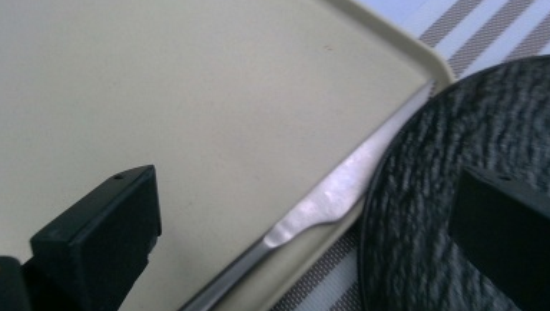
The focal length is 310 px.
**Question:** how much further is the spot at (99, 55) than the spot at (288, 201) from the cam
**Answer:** Approximately 4.7cm.

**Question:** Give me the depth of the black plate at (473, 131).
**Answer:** Approximately 15.4cm.

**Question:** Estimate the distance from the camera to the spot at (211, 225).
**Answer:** Approximately 17.3cm.

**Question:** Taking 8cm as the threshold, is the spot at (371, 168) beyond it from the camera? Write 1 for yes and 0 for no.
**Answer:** 1

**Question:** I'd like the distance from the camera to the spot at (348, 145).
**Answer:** Approximately 17.8cm.

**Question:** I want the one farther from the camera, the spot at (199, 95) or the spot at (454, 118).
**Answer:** The spot at (199, 95).

